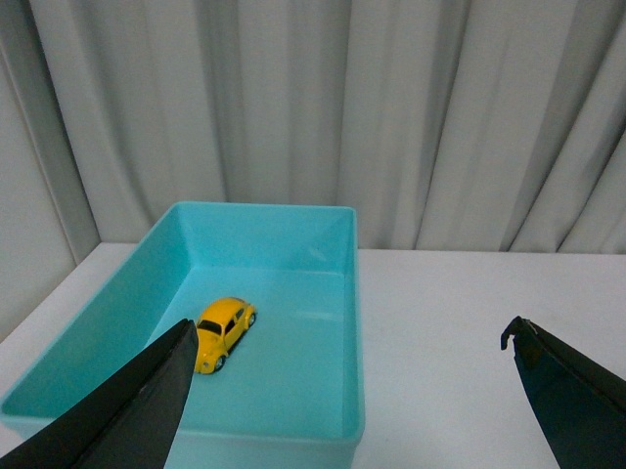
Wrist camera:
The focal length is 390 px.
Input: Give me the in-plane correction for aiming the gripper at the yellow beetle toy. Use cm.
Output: Move 9.5 cm left and 20.0 cm down.
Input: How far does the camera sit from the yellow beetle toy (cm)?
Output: Maybe 37.9 cm.
